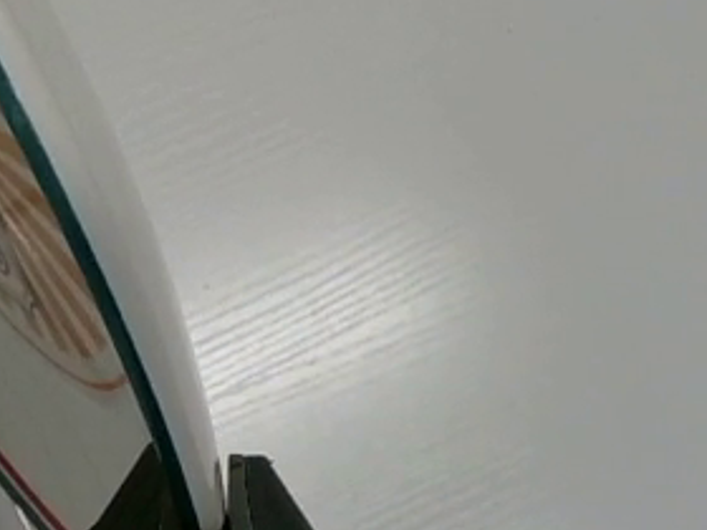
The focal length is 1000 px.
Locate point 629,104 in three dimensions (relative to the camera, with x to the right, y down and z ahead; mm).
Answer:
(104, -61, 401)

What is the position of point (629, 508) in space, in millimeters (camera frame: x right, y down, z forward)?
(100, 89, 372)

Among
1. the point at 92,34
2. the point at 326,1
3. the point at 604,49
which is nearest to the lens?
the point at 92,34

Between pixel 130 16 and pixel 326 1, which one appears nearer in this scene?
pixel 130 16

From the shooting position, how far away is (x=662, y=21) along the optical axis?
41.2 centimetres

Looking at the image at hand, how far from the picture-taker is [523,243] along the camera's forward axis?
37.7cm

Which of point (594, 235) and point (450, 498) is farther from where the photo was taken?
point (594, 235)

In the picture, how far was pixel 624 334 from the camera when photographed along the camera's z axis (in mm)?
383

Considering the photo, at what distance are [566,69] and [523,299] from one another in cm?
9.1

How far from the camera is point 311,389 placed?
342 millimetres

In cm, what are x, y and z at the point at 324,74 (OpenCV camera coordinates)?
(-1.1, -6.8, 36.4)

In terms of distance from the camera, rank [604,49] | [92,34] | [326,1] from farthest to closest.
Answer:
[604,49]
[326,1]
[92,34]

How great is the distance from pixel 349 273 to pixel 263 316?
0.114ft

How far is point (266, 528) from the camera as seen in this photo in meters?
0.108

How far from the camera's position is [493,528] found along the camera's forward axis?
35.4cm

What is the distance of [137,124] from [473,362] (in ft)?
0.475

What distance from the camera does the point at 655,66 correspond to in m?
0.407

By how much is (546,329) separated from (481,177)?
0.060 meters

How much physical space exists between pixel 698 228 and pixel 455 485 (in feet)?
0.460

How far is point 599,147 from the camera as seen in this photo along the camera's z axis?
1.291 feet

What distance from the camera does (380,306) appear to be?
35.5 centimetres

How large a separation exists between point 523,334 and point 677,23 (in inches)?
5.60

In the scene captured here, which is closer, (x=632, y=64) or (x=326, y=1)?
(x=326, y=1)
